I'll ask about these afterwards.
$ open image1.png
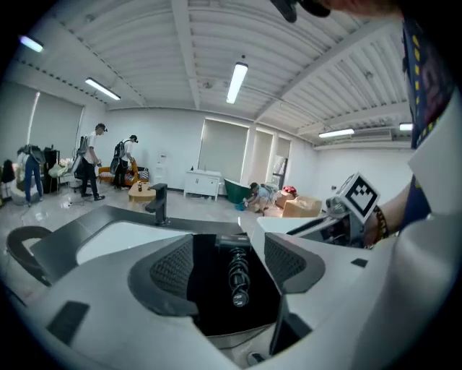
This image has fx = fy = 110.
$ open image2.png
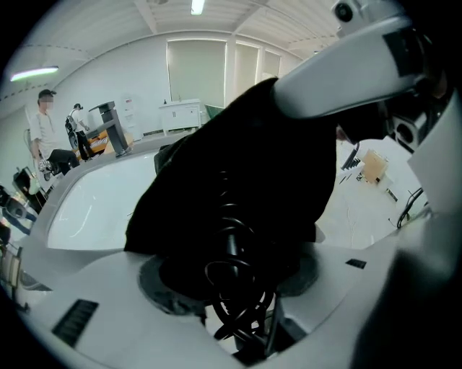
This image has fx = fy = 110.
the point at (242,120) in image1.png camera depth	352 centimetres
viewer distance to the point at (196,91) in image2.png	246 centimetres
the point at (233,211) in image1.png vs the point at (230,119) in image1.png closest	The point at (233,211) in image1.png
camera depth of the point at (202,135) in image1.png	338 centimetres
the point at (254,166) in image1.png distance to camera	393 centimetres
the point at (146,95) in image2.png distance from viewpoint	197 centimetres
